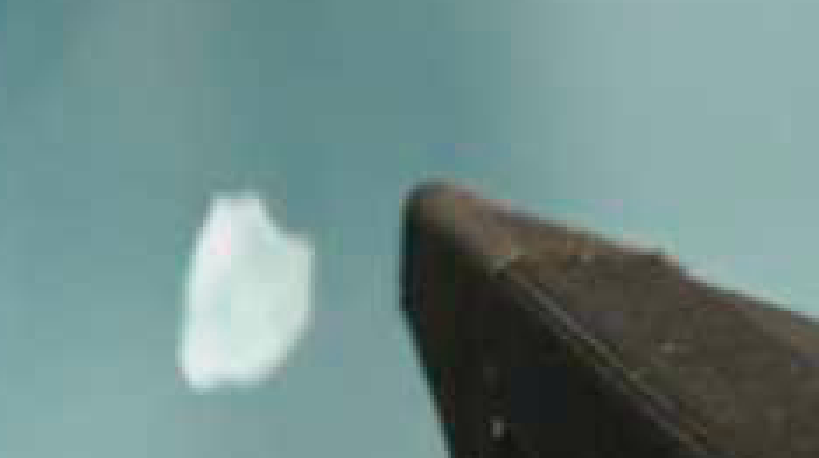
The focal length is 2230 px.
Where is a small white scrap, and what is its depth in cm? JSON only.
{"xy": [246, 291], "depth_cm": 21.0}
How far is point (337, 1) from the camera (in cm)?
21.4
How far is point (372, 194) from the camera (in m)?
0.212
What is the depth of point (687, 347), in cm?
12.2
